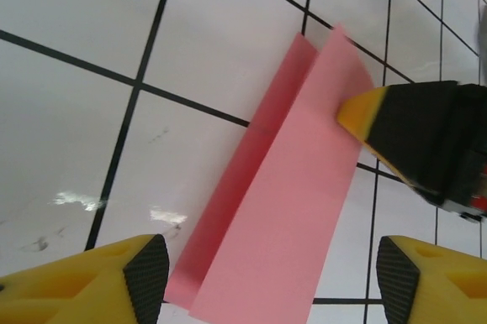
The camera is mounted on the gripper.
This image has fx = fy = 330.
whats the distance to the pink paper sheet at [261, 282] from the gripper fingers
10.6 centimetres, roughly.
